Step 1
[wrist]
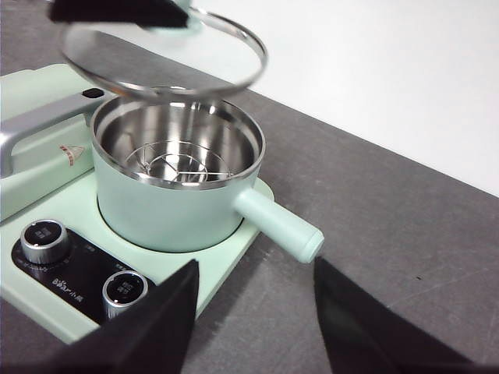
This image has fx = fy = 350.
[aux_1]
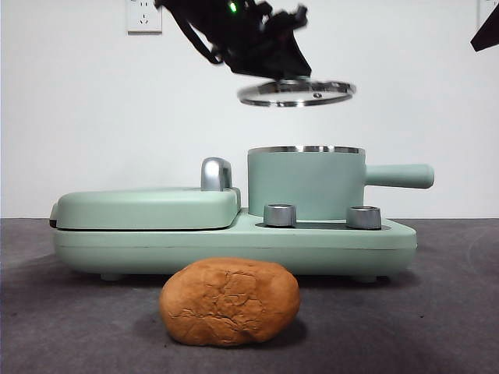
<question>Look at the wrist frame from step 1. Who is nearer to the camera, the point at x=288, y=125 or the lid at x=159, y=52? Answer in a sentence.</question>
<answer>For the point at x=288, y=125 versus the lid at x=159, y=52, closer to the camera is the point at x=288, y=125.</answer>
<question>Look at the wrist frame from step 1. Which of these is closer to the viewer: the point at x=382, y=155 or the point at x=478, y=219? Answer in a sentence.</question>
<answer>Of the point at x=382, y=155 and the point at x=478, y=219, nearest the camera position is the point at x=478, y=219.</answer>
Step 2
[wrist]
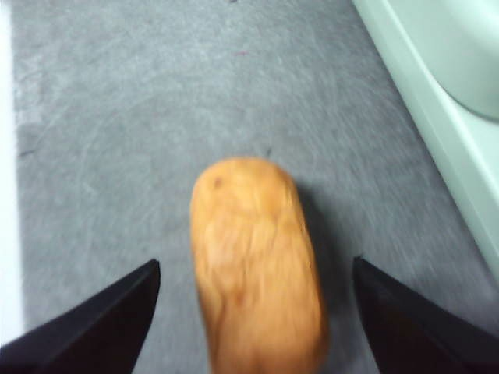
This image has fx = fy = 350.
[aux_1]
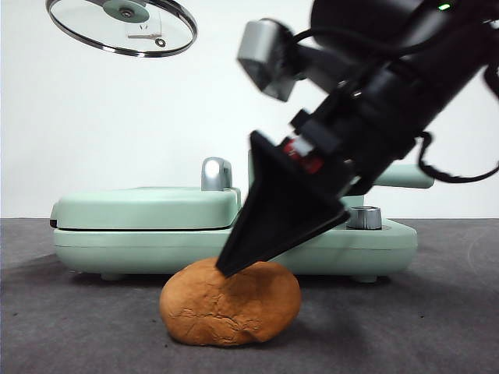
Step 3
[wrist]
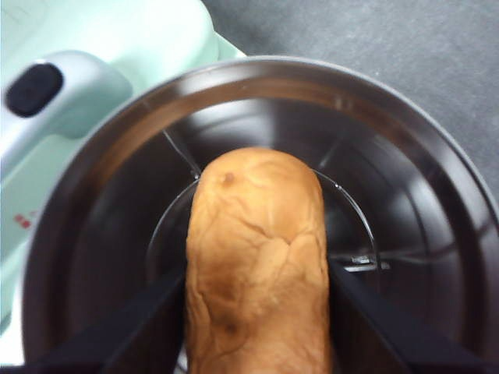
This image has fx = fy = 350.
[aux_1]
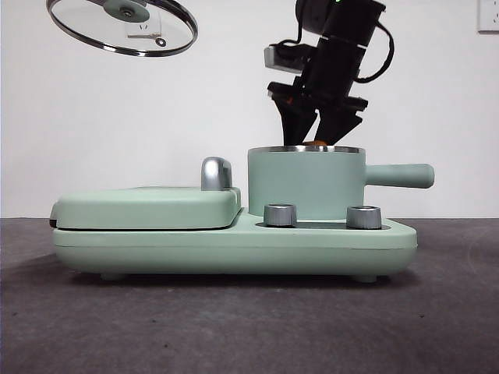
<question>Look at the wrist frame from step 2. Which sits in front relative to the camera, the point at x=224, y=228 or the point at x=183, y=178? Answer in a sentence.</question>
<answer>Looking at the point at x=224, y=228 and the point at x=183, y=178, the camera sits closer to the point at x=224, y=228.</answer>
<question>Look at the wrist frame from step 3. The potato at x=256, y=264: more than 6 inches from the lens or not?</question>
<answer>nope</answer>
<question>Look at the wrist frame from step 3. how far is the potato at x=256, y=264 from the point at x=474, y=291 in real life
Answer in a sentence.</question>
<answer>distance from the point at x=474, y=291 to the potato at x=256, y=264 is roughly 2.9 inches</answer>
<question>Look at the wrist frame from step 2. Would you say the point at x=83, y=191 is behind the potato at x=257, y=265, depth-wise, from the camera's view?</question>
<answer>yep</answer>
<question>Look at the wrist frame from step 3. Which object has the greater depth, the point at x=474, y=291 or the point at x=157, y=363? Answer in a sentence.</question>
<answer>Looking at the point at x=474, y=291 and the point at x=157, y=363, the one further back is the point at x=474, y=291.</answer>
